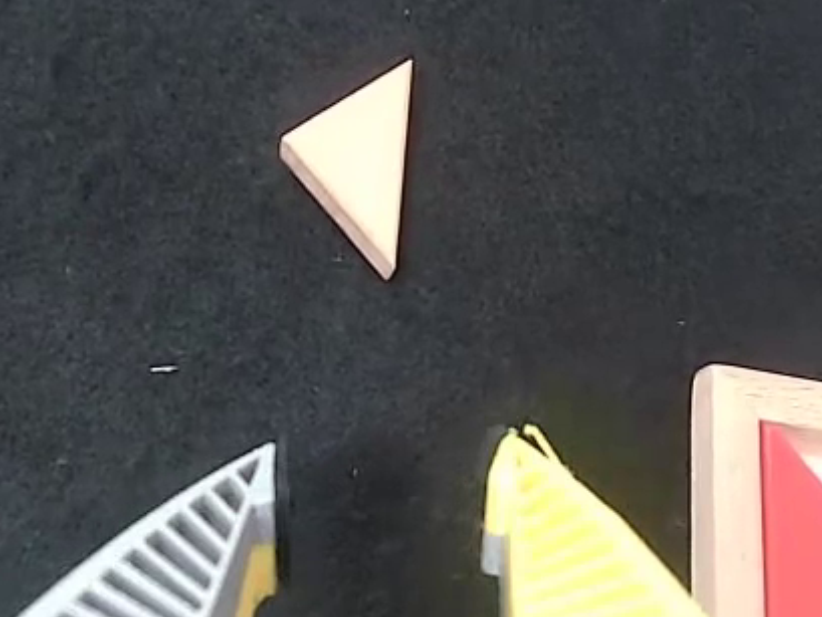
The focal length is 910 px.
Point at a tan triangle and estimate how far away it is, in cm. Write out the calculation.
Pixel: (358, 163)
Endpoints: (282, 160), (404, 170)
Apparent size = √((404 - 282)² + (170 - 160)²) = 122 px
Actual size ≈ 2.5 cm
Distance from the camera = focal length · actual size / apparent size = 910 · 2.5 / 122 = 18.6 cm
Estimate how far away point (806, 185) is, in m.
0.203
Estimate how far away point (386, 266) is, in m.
0.182
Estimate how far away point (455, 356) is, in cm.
17.9
